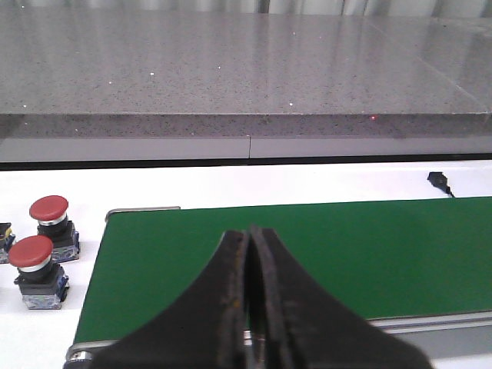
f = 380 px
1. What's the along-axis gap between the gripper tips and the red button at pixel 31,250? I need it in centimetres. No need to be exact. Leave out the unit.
21
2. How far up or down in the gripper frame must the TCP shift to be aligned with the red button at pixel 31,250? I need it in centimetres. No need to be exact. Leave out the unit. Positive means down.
12
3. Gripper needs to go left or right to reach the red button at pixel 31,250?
left
